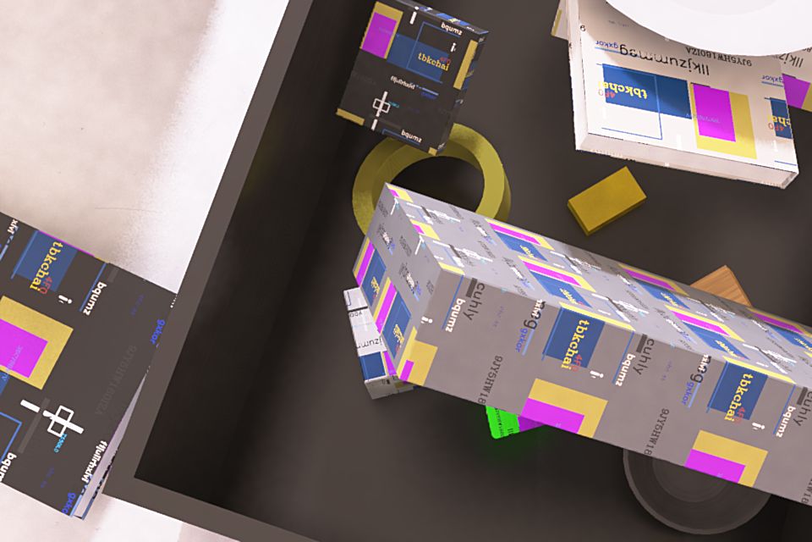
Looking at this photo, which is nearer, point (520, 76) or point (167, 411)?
point (167, 411)

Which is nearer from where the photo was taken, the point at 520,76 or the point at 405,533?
the point at 405,533

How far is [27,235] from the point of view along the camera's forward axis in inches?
39.67

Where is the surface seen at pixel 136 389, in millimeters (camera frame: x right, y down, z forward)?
(-183, 80, 979)

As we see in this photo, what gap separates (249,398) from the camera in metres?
1.002

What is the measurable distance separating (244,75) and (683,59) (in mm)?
353

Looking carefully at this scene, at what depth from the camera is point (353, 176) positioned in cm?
103.5

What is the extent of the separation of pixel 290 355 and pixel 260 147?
0.227 metres

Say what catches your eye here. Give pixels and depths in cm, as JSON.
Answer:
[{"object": "box", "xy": [412, 74], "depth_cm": 92.5}]

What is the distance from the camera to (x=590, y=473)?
0.978 m

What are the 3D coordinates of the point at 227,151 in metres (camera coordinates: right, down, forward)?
(-0.130, -0.087, 1.048)

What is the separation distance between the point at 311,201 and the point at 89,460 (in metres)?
0.233

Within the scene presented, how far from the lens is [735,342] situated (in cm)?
74.8

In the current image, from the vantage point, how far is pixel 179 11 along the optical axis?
107.5cm

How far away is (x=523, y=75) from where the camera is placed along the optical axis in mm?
1047

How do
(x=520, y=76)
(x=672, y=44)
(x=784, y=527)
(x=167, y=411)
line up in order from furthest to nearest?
(x=520, y=76) → (x=784, y=527) → (x=672, y=44) → (x=167, y=411)

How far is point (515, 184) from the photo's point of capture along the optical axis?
3.373ft

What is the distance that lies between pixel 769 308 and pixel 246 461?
376 millimetres
